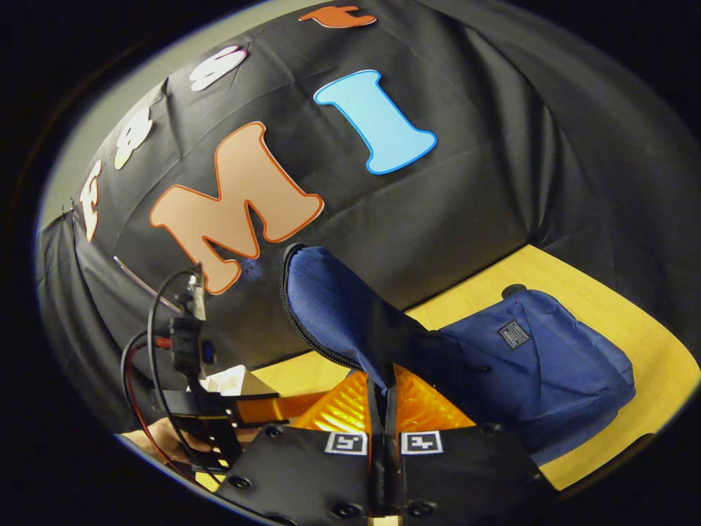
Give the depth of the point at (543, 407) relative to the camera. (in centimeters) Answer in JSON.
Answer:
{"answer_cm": 14.2}
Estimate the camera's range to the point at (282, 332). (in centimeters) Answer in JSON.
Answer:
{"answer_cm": 61.6}
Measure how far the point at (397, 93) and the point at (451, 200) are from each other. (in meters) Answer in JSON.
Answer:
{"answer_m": 0.293}
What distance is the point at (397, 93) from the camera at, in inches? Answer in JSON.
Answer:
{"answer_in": 13.8}
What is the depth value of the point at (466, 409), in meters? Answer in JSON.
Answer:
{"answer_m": 0.199}
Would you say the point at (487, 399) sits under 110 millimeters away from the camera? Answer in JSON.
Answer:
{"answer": false}
